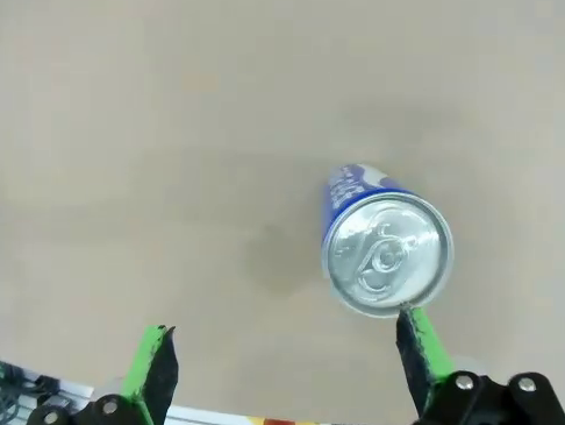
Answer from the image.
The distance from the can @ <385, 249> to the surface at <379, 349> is 183 mm.
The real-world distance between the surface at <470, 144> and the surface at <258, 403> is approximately 267 mm.
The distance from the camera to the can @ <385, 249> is 161 mm.
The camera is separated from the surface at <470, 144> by 278 mm.
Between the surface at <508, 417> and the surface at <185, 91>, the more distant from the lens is the surface at <185, 91>.
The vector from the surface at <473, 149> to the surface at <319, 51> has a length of 130 mm.
